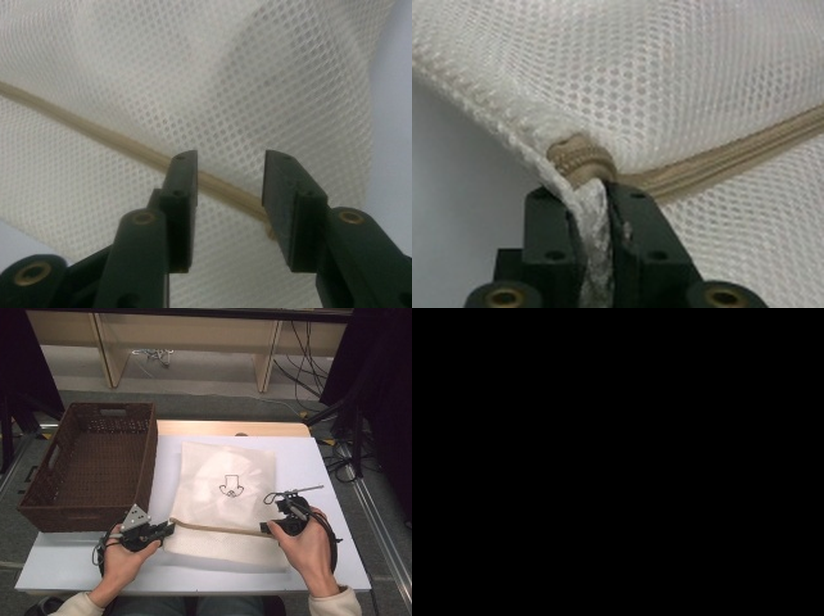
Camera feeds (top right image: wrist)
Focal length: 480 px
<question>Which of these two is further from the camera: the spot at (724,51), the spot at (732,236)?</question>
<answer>spot at (724,51)</answer>
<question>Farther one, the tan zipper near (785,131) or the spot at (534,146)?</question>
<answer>tan zipper near (785,131)</answer>
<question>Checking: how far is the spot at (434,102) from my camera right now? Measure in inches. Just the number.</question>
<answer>8.2</answer>
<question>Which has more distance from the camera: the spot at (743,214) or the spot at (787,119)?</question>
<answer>spot at (787,119)</answer>
